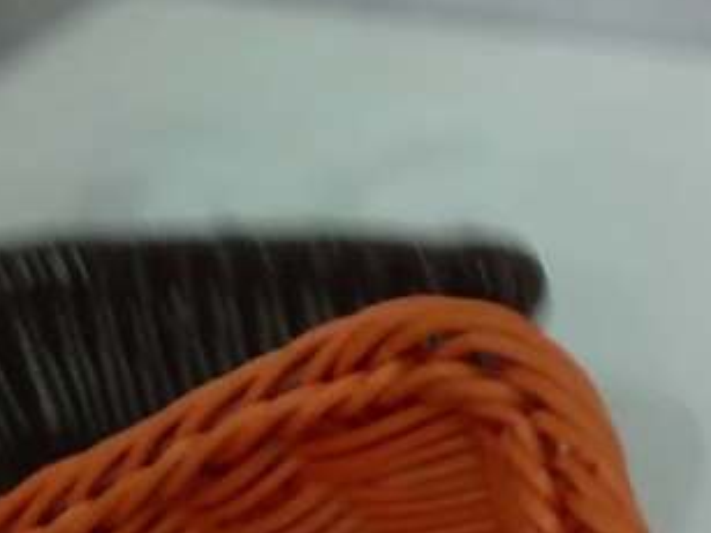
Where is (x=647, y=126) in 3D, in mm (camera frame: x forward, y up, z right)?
(664, 65, 137)

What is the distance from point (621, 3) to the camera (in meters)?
0.704

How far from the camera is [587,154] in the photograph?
66.6 cm

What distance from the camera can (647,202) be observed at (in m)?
0.617

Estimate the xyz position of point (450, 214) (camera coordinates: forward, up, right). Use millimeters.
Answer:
(670, 25, 45)

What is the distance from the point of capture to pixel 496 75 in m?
0.760

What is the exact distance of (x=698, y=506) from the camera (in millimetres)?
470

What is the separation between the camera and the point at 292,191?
74.1 centimetres

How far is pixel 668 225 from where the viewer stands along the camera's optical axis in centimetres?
59.8

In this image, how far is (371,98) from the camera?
79.1 centimetres

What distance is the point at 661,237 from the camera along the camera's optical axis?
59.4 cm

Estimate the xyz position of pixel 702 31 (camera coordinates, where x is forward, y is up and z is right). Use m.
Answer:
(0.675, 0.111, 0.164)
